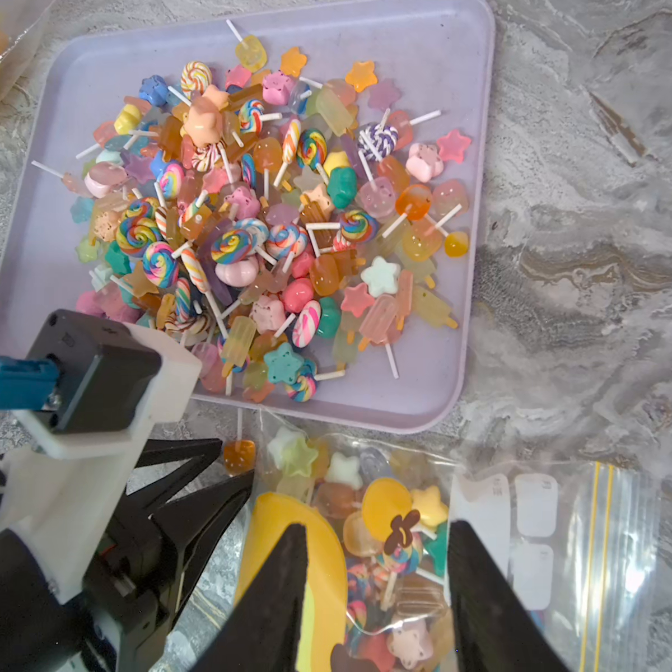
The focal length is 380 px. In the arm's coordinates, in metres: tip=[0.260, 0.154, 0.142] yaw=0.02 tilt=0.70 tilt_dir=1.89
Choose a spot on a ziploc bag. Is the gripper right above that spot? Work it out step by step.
Ziploc bag: at (564, 521)
Where the gripper would land: (428, 471)
Error right in the picture ≈ 0.071 m
Error up in the picture ≈ -0.021 m
Picture right, in the arm's axes = (cos(yaw), sin(yaw)) = (cos(0.02), sin(0.02)) = (1.000, 0.020)
Picture up, in the arm's axes = (-sin(yaw), cos(yaw)) = (-0.020, 1.000)
Move = error right · picture right + error up · picture up = 0.071 · (1.000, 0.020) + (-0.021) · (-0.020, 1.000) = (0.071, -0.020) m
New position = tip + move = (0.260, 0.154) + (0.071, -0.020) = (0.331, 0.134) m
Distance to move = √(0.071² + (-0.020)²) = 0.074 m
Lined up (within 0.02 m)? 0.074 ≥ 0.02, so no
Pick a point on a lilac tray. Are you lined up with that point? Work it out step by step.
Lilac tray: at (429, 40)
Where the gripper would land: (428, 471)
Error right in the picture ≈ 0.008 m
Error up in the picture ≈ 0.262 m
Picture right, in the arm's axes = (cos(yaw), sin(yaw)) = (cos(0.02), sin(0.02)) = (1.000, 0.020)
Picture up, in the arm's axes = (-sin(yaw), cos(yaw)) = (-0.020, 1.000)
Move = error right · picture right + error up · picture up = 0.008 · (1.000, 0.020) + 0.262 · (-0.020, 1.000) = (0.003, 0.262) m
New position = tip + move = (0.260, 0.154) + (0.003, 0.262) = (0.263, 0.416) m
Distance to move = √(0.003² + 0.262²) = 0.262 m
Lined up (within 0.02 m)? 0.262 ≥ 0.02, so no
